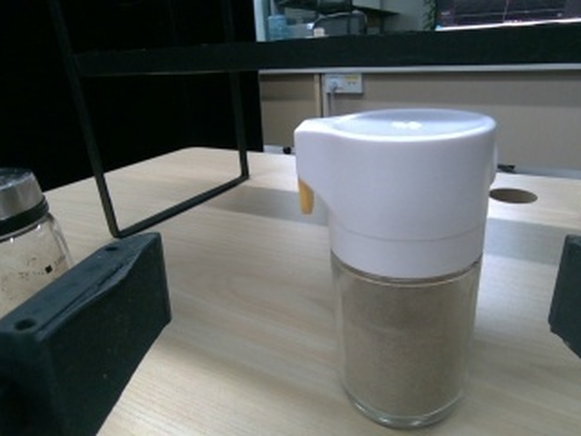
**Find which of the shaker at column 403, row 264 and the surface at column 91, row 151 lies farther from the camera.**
the surface at column 91, row 151

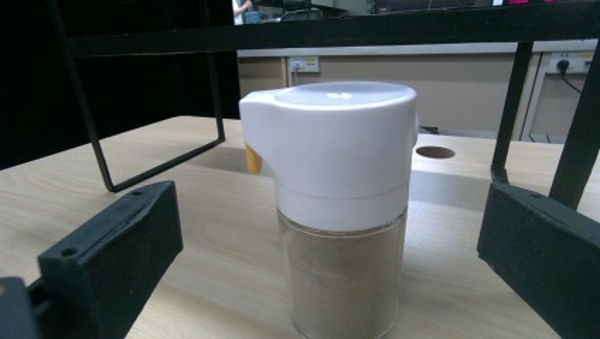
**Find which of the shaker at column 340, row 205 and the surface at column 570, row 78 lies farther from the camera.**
the surface at column 570, row 78

